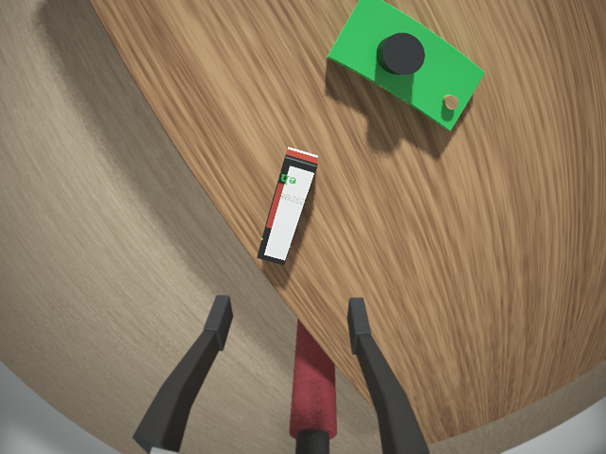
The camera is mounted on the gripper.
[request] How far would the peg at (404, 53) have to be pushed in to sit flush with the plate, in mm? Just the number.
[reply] 22
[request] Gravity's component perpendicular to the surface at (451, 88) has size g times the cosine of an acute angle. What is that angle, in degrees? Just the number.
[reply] 0
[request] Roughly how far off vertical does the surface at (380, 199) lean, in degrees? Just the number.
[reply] 90
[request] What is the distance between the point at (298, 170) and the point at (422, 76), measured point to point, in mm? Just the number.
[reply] 118
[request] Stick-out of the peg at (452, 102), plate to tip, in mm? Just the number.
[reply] 6
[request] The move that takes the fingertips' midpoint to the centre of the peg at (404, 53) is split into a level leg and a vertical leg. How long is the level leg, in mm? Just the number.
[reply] 152
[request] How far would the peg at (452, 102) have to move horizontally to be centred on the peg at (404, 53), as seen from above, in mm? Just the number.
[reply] 54
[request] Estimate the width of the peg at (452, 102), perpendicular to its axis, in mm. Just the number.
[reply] 11
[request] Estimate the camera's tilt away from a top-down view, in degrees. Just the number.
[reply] 29
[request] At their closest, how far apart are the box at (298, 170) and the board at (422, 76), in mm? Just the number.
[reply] 74
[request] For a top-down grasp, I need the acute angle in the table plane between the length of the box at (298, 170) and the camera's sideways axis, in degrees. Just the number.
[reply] 73
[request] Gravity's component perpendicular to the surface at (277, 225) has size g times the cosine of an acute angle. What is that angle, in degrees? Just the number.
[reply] 0
